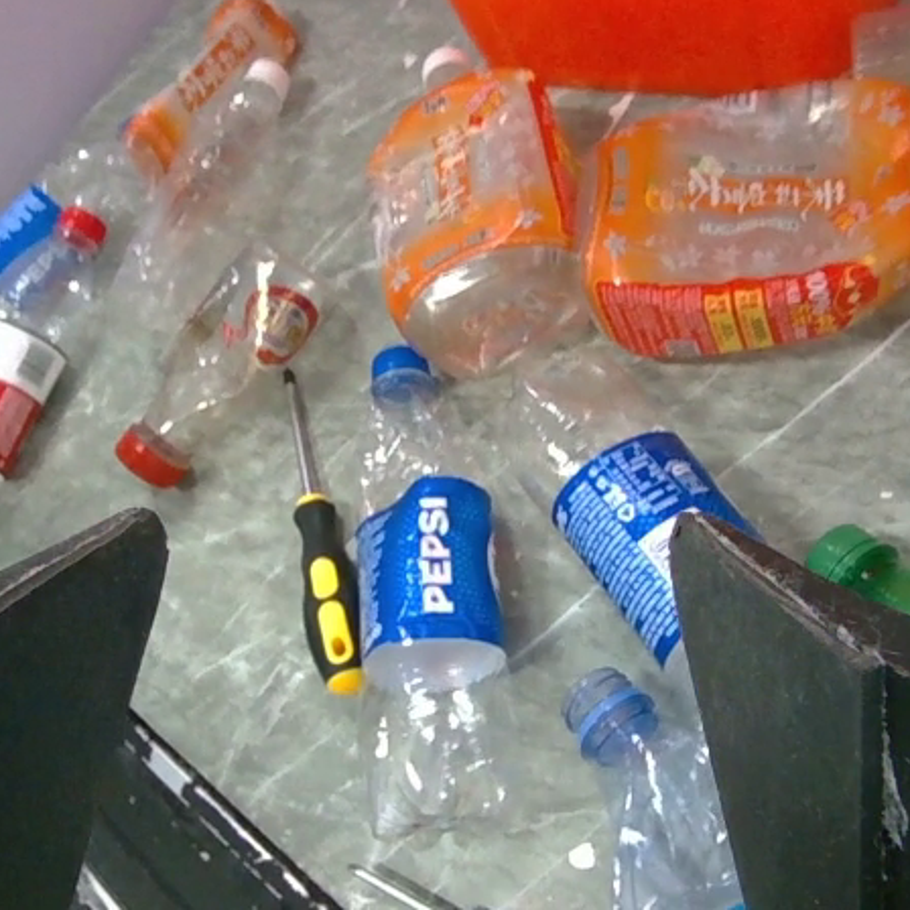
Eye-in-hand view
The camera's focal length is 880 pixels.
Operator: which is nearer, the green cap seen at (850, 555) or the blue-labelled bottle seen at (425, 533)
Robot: It's the green cap.
